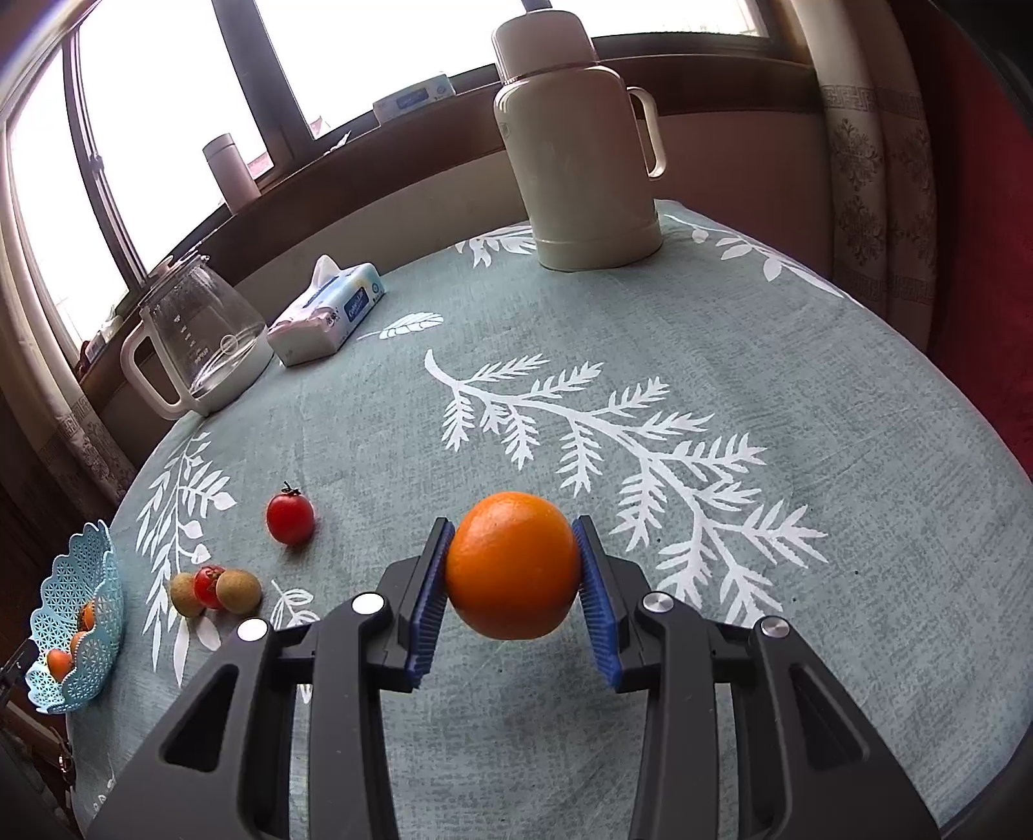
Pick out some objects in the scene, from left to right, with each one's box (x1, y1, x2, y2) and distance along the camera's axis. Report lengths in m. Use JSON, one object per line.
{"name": "glass kettle", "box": [120, 253, 272, 419], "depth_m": 0.401}
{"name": "red tomato", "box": [194, 565, 225, 609], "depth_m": 0.166}
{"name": "brown kiwi fruit", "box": [216, 569, 262, 614], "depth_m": 0.160}
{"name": "red tomato", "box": [265, 482, 315, 545], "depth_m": 0.187}
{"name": "tissue pack", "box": [269, 256, 385, 366], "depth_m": 0.351}
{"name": "beige thermos jug", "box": [493, 9, 666, 271], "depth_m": 0.240}

